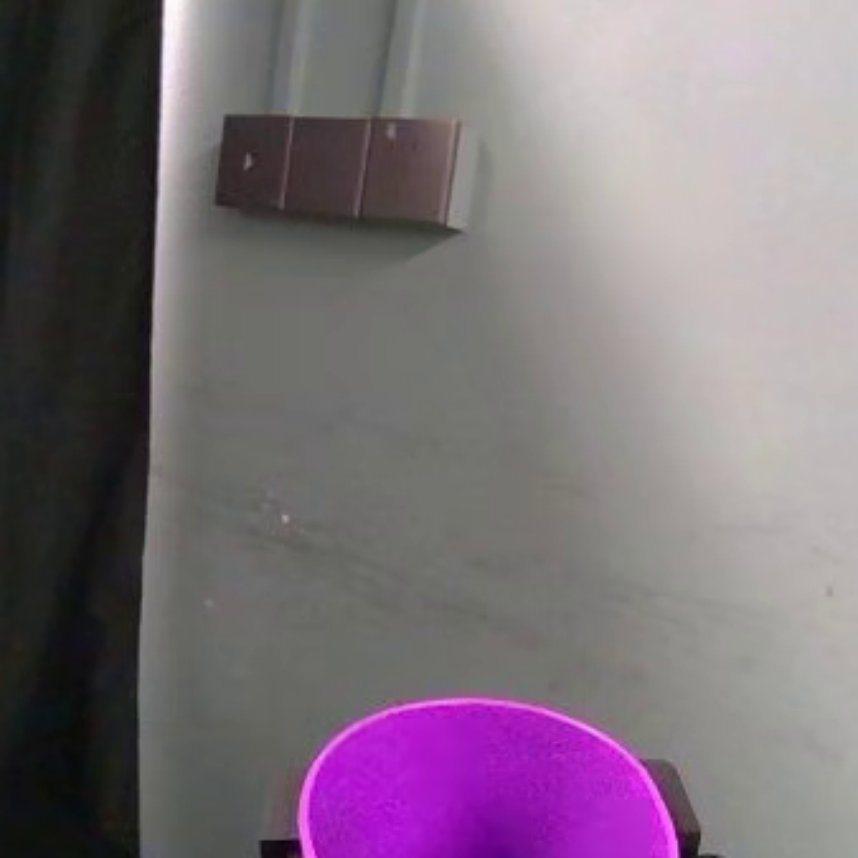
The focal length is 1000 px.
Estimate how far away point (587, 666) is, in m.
0.811
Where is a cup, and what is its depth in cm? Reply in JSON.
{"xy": [481, 854], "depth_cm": 16.0}
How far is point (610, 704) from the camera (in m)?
0.802
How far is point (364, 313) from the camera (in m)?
0.917
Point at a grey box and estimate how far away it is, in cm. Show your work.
Position in the image: (343, 168)
Edge pixels: (319, 216), (332, 118)
Size in pixels = √((332 - 319)² + (216 - 118)²) = 99 px
Physical size ≈ 8.8 cm
Distance = focal length · physical size / size in pixels = 1000 · 8.8 / 99 = 88.9 cm
